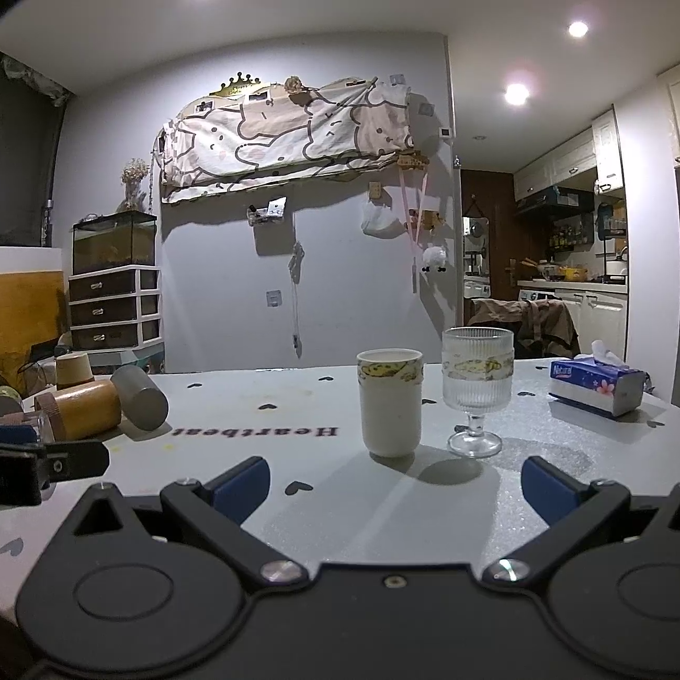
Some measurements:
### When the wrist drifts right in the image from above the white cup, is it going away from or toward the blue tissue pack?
toward

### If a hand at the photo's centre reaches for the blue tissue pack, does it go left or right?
right

